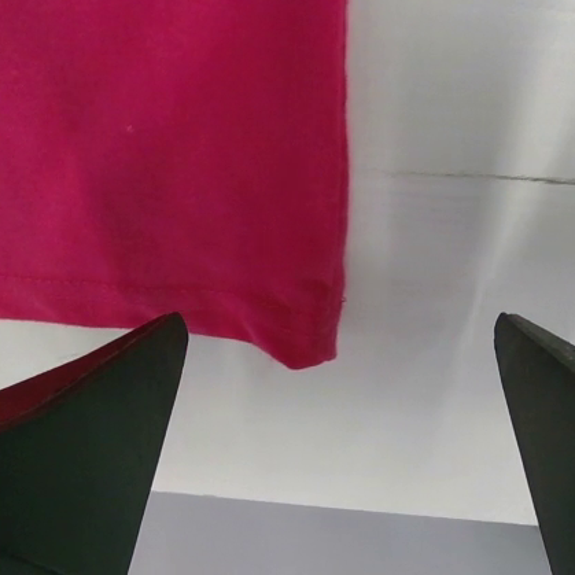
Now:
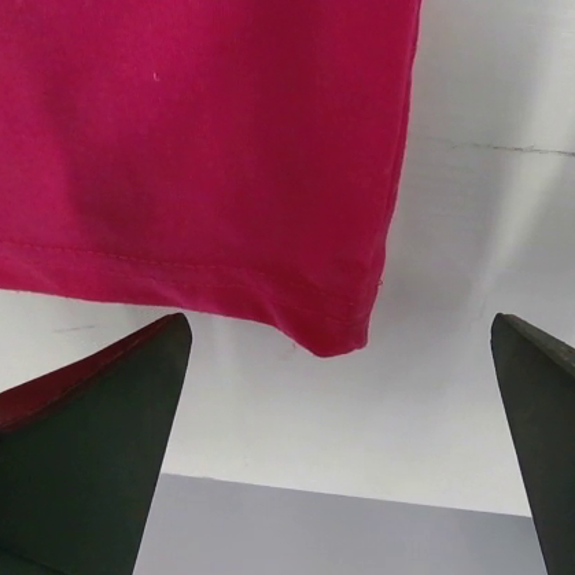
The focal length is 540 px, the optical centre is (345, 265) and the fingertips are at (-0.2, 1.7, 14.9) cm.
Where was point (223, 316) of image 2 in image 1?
[204, 335]
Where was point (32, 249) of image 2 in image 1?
[33, 282]
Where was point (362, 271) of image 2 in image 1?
[324, 289]
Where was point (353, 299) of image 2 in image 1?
[318, 315]
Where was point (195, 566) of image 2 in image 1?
out of view
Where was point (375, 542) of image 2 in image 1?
[381, 556]
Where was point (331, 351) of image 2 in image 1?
[302, 364]
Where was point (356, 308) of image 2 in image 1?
[321, 323]
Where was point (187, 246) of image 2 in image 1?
[169, 273]
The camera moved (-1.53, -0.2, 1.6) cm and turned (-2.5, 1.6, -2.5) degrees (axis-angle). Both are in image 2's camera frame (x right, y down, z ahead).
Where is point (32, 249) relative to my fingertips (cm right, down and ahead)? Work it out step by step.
Match in image 1: (33, 282)
Lens distortion: small
With the camera's turn undone = (33, 282) rotated by (2.5, -1.6, 2.5) degrees = (13, 244)
Parallax in x = 13 - 32 = -19 px
Pixels from centre = 13 - 345 = -332 px
Depth = (focal length * move right - pixels from centre * move ahead) / parallax = (540 * (-1.53) - (-332) * 1.6) / (-19) = (-826.2 - (-531.2)) / (-19) = -295 / (-19) = 15.5 cm
Right of the camera = (x - centre x) * depth / focal length = (32 - 345) * 15.5 / 540 = -9.0 cm
Down from the camera = (y - centre y) * depth / focal length = (249 - 265) * 15.5 / 540 = -0.5 cm
From the fingertips = (right, down, depth) - fingertips = (-9.0, -0.5, 15.5) - (-0.2, 1.7, 14.9) = (-8.8, -2.2, 0.6) cm
If I closed now, would that point be between the fingertips? no
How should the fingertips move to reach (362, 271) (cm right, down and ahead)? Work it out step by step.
Match in image 1: (324, 289)
Lens distortion: small
With the camera's turn undone = (324, 289) rotated by (2.5, -1.6, 2.5) degrees = (308, 264)
Parallax in x = 308 - 362 = -54 px
Pixels from centre = 308 - 345 = -37 px
Depth = (focal length * move right - pixels from centre * move ahead) / parallax = (540 * (-1.53) - (-37) * 1.6) / (-54) = (-826.2 - (-59.2)) / (-54) = -767 / (-54) = 14.2 cm
Right of the camera = (x - centre x) * depth / focal length = (362 - 345) * 14.2 / 540 = 0.4 cm
Down from the camera = (y - centre y) * depth / focal length = (271 - 265) * 14.2 / 540 = 0.2 cm
From the fingertips = (right, down, depth) - fingertips = (0.4, 0.2, 14.2) - (-0.2, 1.7, 14.9) = (0.6, -1.5, -0.7) cm
If I closed now, would that point be between the fingertips? maybe
